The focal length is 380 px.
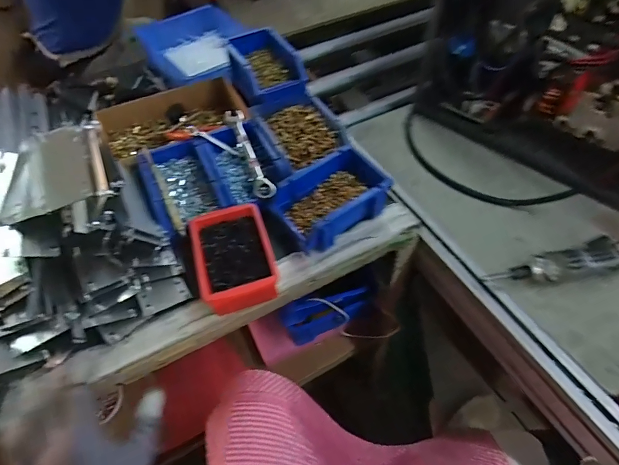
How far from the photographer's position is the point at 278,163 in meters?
0.59

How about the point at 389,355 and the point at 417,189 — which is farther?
the point at 389,355

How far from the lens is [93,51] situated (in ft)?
3.91

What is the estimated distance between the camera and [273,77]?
2.299ft

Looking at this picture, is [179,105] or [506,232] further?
[179,105]

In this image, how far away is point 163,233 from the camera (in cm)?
52.9

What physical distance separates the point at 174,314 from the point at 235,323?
0.08 meters

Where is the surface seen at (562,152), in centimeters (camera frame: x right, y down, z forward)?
(46.1, -14.5, 69.5)

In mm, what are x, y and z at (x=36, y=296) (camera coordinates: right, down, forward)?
(-319, 75, 444)

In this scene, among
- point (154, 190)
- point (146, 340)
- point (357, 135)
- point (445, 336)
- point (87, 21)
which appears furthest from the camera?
point (87, 21)

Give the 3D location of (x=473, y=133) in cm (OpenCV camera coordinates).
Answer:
(32.5, -19.6, 75.3)

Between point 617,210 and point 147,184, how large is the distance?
0.76m

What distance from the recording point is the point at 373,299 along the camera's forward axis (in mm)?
816

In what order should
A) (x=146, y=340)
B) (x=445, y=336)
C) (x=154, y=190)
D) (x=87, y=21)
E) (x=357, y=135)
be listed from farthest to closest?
(x=87, y=21), (x=445, y=336), (x=357, y=135), (x=154, y=190), (x=146, y=340)

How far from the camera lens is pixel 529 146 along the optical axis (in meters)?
0.75

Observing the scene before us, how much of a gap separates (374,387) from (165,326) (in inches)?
40.05

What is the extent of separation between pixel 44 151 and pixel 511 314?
0.70 metres

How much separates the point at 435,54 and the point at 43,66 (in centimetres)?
135.6

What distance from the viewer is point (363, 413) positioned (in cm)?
134.9

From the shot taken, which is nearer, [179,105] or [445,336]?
[179,105]

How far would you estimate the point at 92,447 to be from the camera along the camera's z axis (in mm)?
331

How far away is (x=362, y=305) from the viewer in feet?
2.77

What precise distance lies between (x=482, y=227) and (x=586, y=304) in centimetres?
18.0
